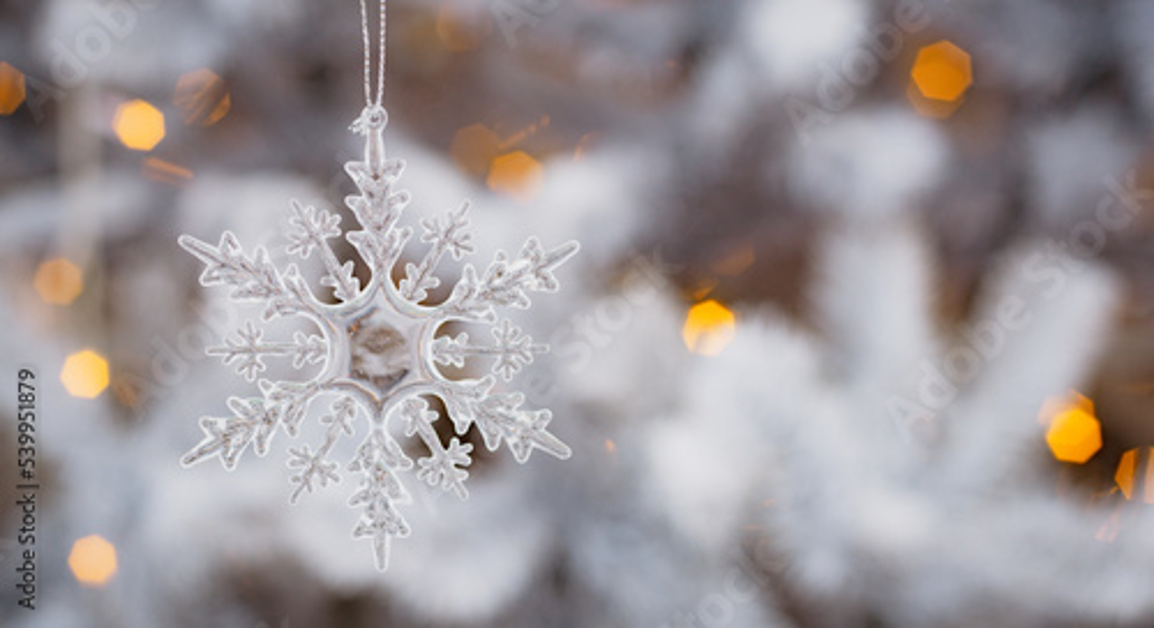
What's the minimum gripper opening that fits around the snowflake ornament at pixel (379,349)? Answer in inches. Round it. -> 4 in
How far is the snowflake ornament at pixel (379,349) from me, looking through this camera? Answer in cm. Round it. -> 31 cm
